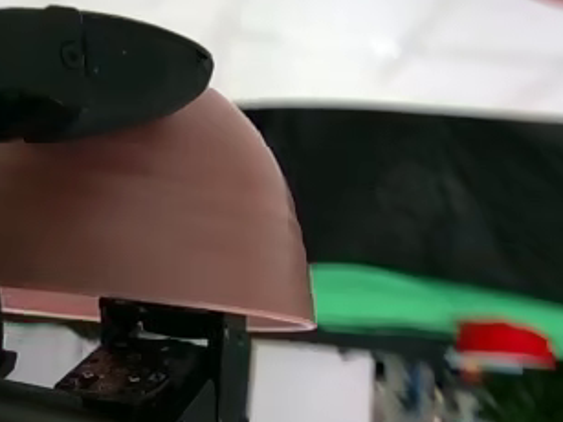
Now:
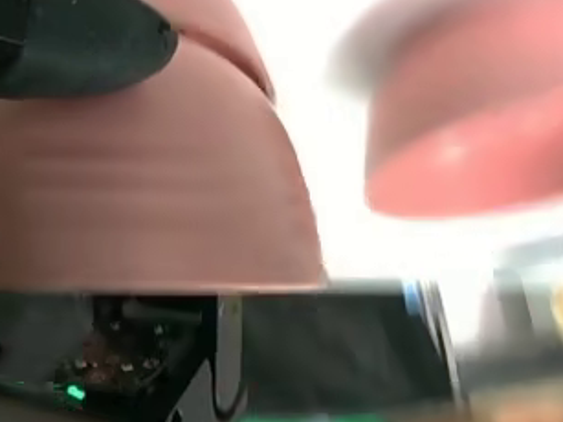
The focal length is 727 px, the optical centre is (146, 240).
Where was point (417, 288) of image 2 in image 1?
out of view
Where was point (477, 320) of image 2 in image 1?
out of view
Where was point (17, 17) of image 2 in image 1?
on the gripper
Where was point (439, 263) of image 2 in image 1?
out of view
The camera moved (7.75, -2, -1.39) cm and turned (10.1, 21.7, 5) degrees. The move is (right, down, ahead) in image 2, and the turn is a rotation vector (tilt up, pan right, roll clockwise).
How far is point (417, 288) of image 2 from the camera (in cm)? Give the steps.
In image 1: out of view, so can't triangulate
Depth by eye: about 93.7 cm
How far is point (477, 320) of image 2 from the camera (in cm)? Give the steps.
In image 1: out of view, so can't triangulate
Depth by eye: about 159.4 cm
